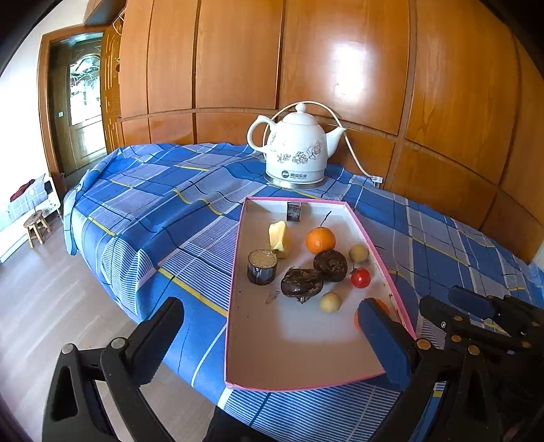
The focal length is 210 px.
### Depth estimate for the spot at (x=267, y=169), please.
That's 49.3 cm.

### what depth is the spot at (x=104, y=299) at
It's 74.3 cm away.

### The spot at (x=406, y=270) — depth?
That's 28.0 cm.

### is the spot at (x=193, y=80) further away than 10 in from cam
yes

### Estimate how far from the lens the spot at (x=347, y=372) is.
Estimated at 16.0 cm.

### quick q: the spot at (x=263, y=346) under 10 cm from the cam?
no

